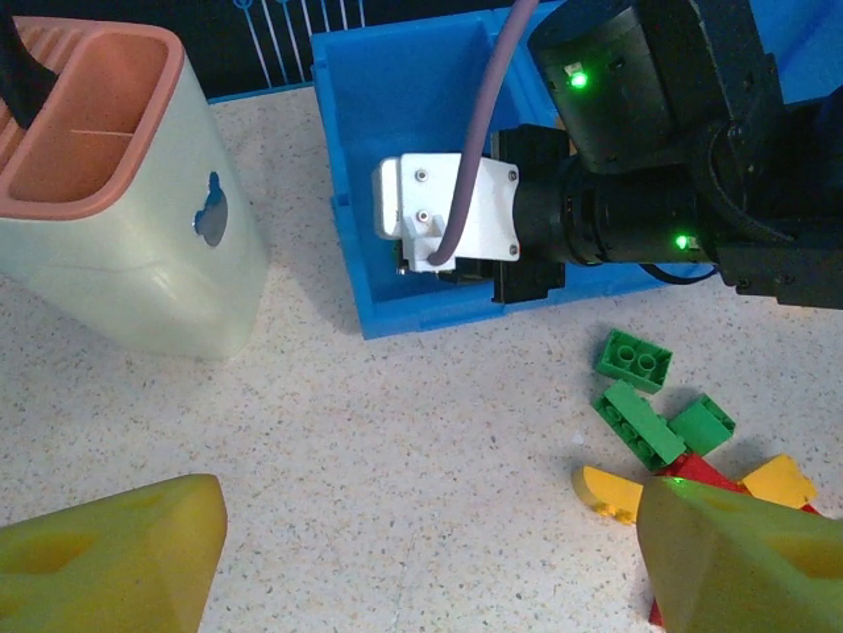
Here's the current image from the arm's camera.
**Question:** How far does the TCP still need to travel forward to reach the level of the green lego located at (630,359) in cm? Answer in JSON.
**Answer:** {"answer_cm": 27.4}

**Question:** Could you tell me how far to the left or right the green lego located at (630,359) is from the fingers in cm? Answer in JSON. Positive means right.
**Answer:** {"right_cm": 15.6}

**Question:** How should I move — left/right, up/down — so the gripper aims at the blue tray located at (397,85) in cm? Answer in JSON. Use signs: + is right and up.
**Answer:** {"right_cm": -3.1, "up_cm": 4.9}

